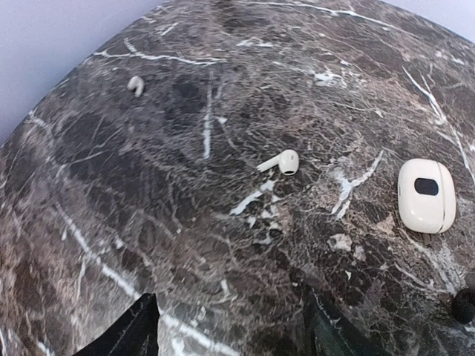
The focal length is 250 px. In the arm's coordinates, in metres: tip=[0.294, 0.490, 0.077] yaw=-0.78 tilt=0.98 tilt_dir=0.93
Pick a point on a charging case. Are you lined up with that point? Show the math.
Charging case: pixel (426, 190)
Spot straight below the gripper: (251, 308)
Gap right in the picture: about 0.123 m
Gap up in the picture: about 0.058 m
Picture right, in the arm's axes = (cos(yaw), sin(yaw)) = (cos(-0.78), sin(-0.78)) = (0.711, -0.703)
Picture up, in the arm's axes = (-sin(yaw), cos(yaw)) = (0.703, 0.711)
Move = gap right * picture right + gap up * picture up = 0.123 * (0.711, -0.703) + 0.058 * (0.703, 0.711) = (0.128, -0.045) m
Target = tip + move = (0.294, 0.490) + (0.128, -0.045) = (0.422, 0.445) m
Distance to move = sqrt(0.128^2 + (-0.045)^2) = 0.136 m
Lined up (within 0.02 m)? 0.136 >= 0.02, so no
